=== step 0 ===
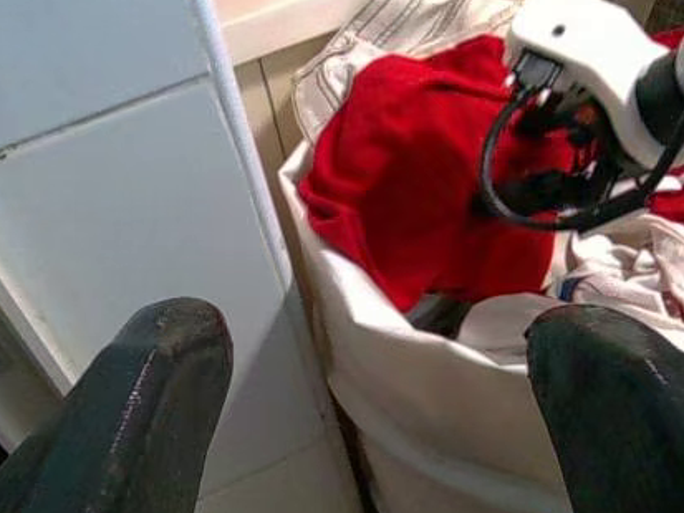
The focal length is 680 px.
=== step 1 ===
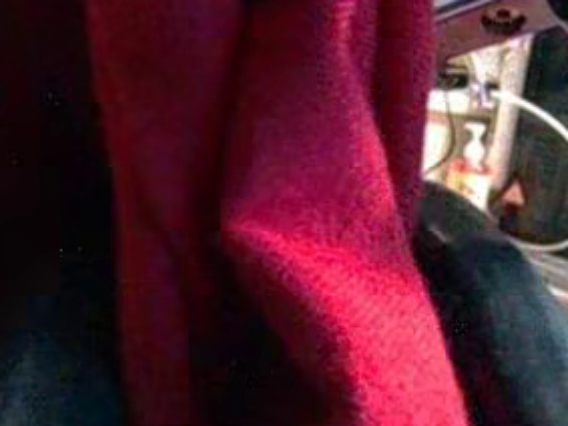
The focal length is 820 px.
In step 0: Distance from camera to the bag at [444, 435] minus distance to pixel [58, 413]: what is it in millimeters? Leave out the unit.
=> 320
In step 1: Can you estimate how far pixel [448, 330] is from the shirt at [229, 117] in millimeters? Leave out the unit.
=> 25
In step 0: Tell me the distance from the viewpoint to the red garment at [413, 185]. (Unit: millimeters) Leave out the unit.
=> 427
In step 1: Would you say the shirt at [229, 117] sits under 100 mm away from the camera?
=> Yes.
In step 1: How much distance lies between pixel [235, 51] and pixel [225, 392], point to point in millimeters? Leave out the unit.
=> 26
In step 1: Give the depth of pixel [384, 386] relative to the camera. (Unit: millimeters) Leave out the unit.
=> 57
